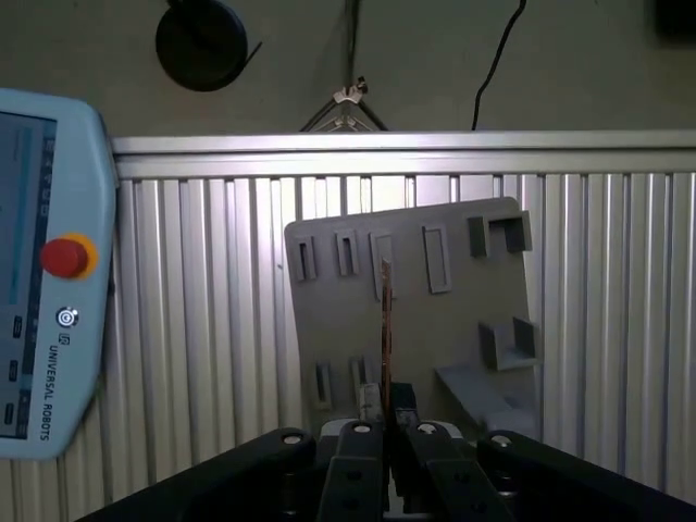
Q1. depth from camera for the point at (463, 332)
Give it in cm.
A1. I'd say 38.1 cm.

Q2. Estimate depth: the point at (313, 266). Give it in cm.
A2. Roughly 35.9 cm from the viewpoint.

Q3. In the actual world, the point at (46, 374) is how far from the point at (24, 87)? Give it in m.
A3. ~1.157 m

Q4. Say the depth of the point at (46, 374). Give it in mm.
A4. Estimated at 344 mm.

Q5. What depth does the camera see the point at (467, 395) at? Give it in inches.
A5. Depth: 12.8 in.

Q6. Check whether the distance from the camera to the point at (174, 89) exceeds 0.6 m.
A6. yes

